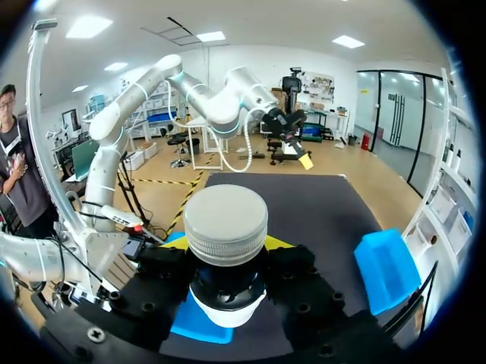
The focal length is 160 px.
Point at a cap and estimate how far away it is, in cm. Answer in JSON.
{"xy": [225, 215], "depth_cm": 7.4}
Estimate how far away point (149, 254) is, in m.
0.076
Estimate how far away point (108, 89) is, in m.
3.682
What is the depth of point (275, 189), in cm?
62.4
